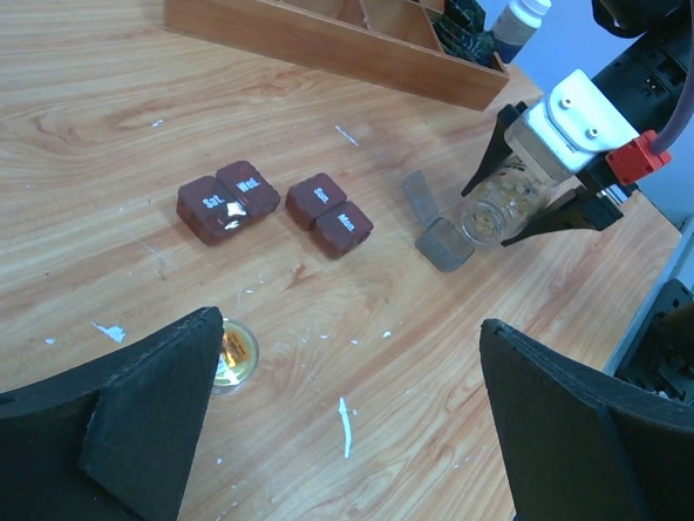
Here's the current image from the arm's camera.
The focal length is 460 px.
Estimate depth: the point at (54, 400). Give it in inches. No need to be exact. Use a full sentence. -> The camera is separated from the point at (54, 400) by 3 in.
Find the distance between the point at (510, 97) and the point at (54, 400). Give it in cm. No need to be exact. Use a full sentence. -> As the crow flies, the point at (510, 97) to the point at (54, 400) is 61 cm.
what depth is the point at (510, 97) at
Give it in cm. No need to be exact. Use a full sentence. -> The range from the camera to the point at (510, 97) is 58 cm.
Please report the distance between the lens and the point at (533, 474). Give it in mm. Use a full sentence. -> The point at (533, 474) is at a depth of 102 mm.
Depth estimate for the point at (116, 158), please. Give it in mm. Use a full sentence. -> The point at (116, 158) has a depth from the camera of 296 mm.
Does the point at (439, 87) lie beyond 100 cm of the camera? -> no
